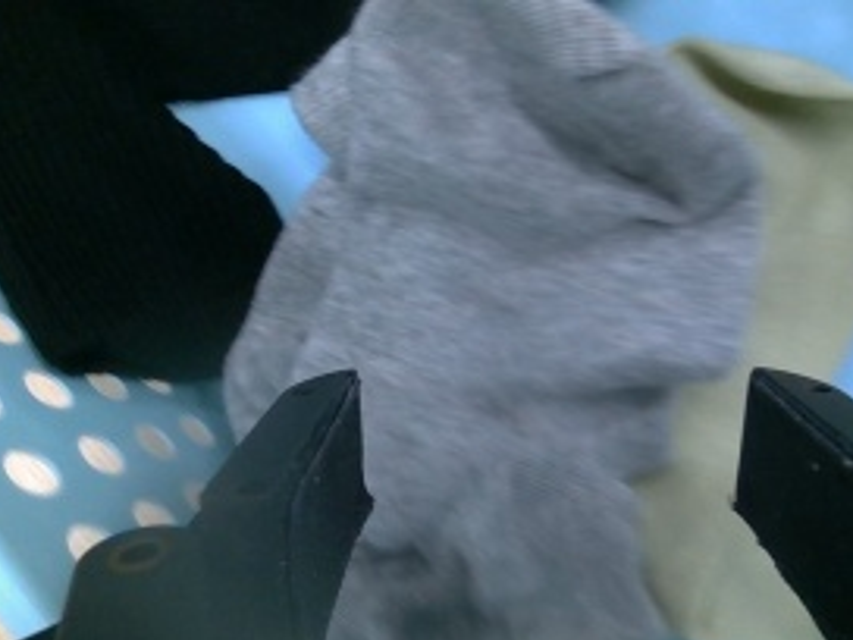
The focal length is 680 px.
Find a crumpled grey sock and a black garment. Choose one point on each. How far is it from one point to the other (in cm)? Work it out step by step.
Crumpled grey sock: pixel (519, 315), depth ≈ 14.6 cm
Black garment: pixel (64, 174), depth ≈ 14.5 cm
Gap in the image plane ≈ 10.2 cm
Depth gap = 14.6 − 14.5 = 0.1 cm
Straight-line distance = √(gap in the image plane² + depth gap²) = √(10.2² + 0.1²) = 10.2 cm
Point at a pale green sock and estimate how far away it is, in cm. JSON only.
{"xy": [798, 236], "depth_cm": 15.0}
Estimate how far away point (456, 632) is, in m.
0.137
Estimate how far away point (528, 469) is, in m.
0.136
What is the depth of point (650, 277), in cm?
14.2
